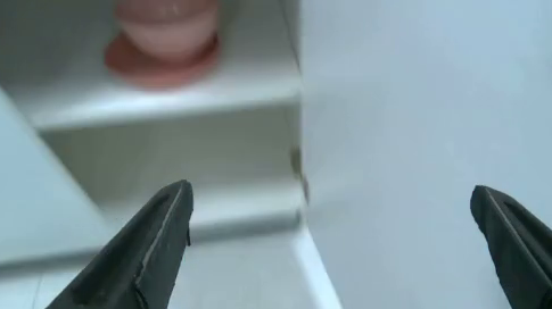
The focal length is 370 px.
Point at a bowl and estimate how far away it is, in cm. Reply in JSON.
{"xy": [170, 26], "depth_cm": 49.4}
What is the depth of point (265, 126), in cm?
87.6
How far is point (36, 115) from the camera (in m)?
0.493
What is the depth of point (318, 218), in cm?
66.1
